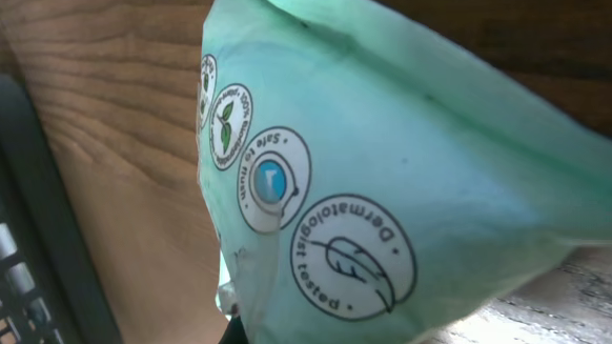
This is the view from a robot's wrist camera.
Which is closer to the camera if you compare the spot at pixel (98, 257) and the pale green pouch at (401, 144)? pale green pouch at (401, 144)
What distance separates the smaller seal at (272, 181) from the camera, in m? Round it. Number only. 0.07
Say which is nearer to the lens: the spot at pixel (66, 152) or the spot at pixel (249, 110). spot at pixel (249, 110)
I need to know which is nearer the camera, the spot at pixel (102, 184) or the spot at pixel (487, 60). spot at pixel (487, 60)
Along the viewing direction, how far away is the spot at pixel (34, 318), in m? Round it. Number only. 0.27
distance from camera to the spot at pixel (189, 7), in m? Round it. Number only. 0.11
